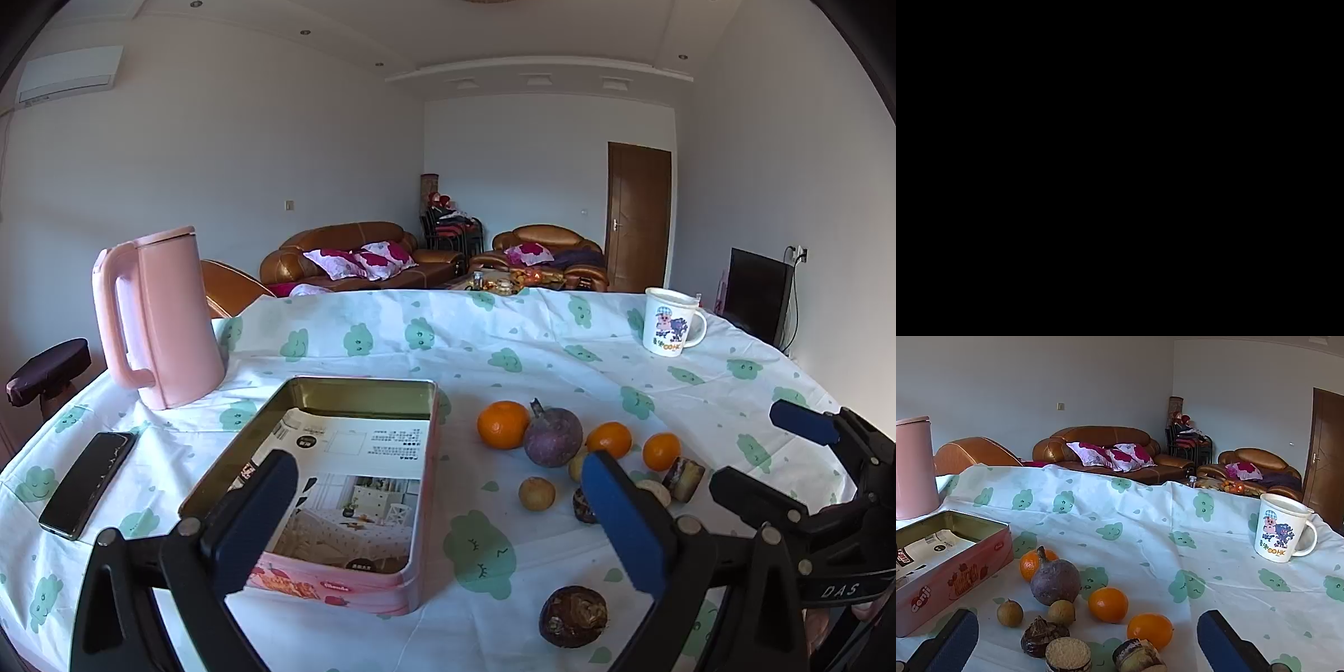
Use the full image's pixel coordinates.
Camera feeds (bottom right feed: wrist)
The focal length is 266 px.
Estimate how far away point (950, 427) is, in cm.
215.2
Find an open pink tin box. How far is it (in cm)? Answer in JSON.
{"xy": [946, 583], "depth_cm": 24.8}
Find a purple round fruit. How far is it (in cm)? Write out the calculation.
Position in the image: (1054, 582)
Edges: (1039, 602), (1065, 559)
Apparent size = √((1065 - 1039)² + (602 - 559)²) = 50 px
Real size ≈ 4.9 cm
Depth = focal length · real size / apparent size = 266 · 4.9 / 50 = 26.1 cm
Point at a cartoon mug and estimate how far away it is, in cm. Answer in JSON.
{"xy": [1282, 534], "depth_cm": 34.1}
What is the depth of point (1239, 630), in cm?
23.0
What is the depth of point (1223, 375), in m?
3.44
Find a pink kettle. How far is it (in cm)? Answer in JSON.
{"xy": [905, 469], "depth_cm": 44.5}
